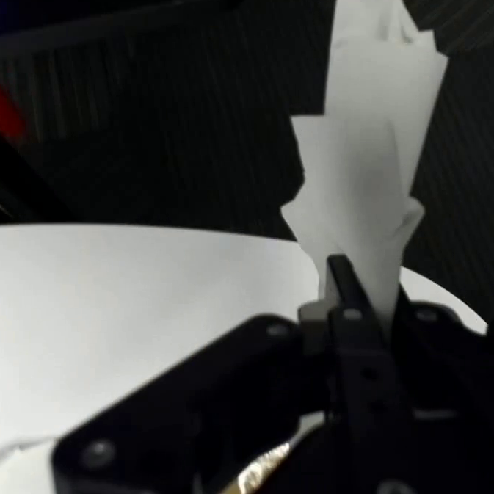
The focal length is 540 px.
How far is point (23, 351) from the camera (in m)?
0.360
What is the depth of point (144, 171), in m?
1.373
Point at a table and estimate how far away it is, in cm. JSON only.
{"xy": [5, 319], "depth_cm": 36.6}
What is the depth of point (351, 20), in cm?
16.0
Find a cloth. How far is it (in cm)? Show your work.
Location: (360, 165)
Opposite edges: (297, 145), (418, 163)
Size in the image = √((418 - 297)² + (163 - 145)²) = 122 px
True size ≈ 3.7 cm
Distance from the camera = focal length × true size / size in the image = 540 × 3.7 / 122 = 16.4 cm
